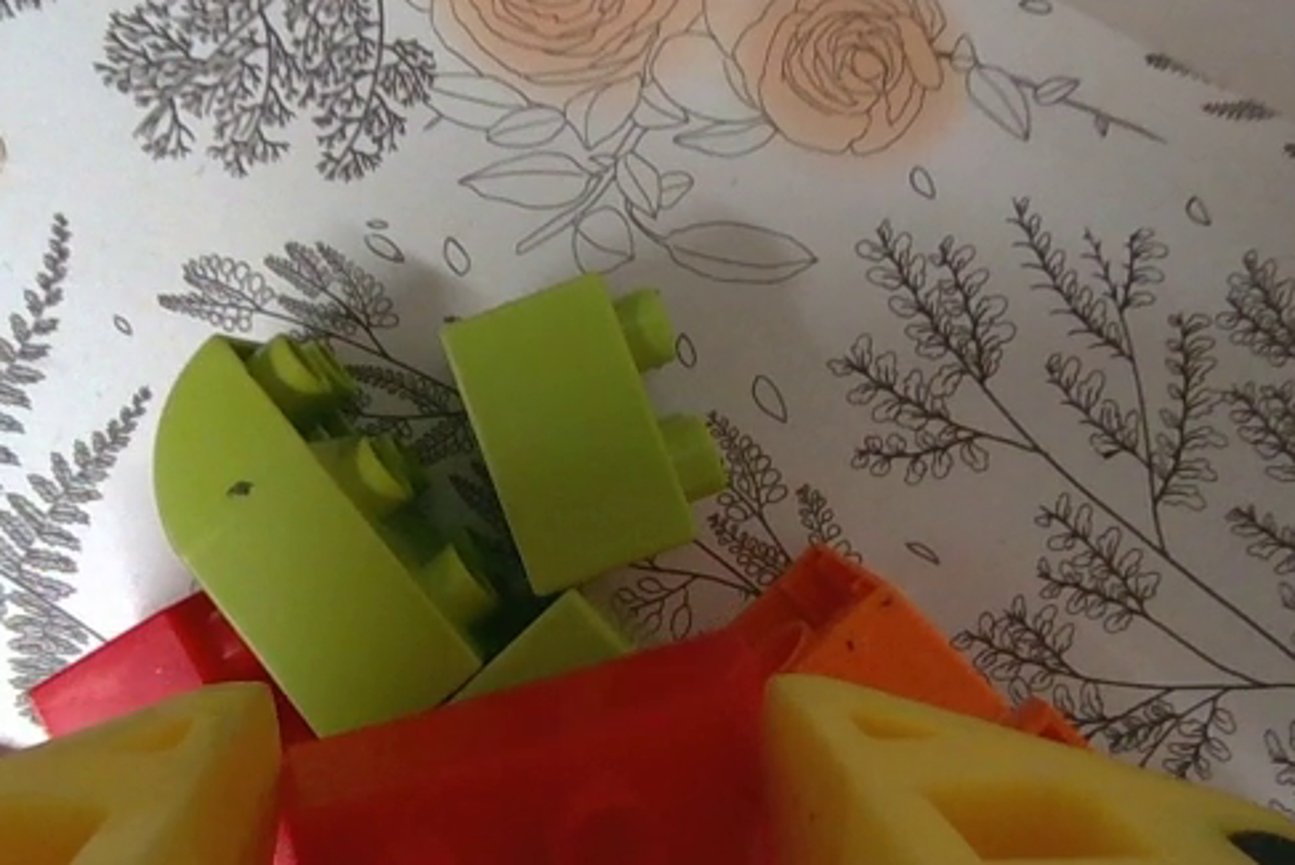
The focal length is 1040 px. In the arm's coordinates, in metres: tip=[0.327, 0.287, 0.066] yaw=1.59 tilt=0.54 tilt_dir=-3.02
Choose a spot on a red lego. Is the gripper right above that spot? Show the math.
Red lego: pixel (525, 853)
Spot straight below the gripper: (520, 727)
Offset right in the picture ≈ 0.000 m
Offset up in the picture ≈ -0.010 m
Picture right, in the arm's axes = (cos(yaw), sin(yaw)) = (cos(1.59), sin(1.59)) = (-0.019, 1.000)
Picture up, in the arm's axes = (-sin(yaw), cos(yaw)) = (-1.000, -0.019)
Move = offset right × picture right + offset up × picture up = 0.000 × (-0.019, 1.000) + (-0.010) × (-1.000, -0.019) = (0.010, 0.000) m
Goal = tip + move = (0.327, 0.287) + (0.010, 0.000) = (0.337, 0.287) m
Distance to move = √(0.010² + 0.000²) = 0.010 m
Lined up (within 0.02 m)? 0.010 < 0.02, so yes
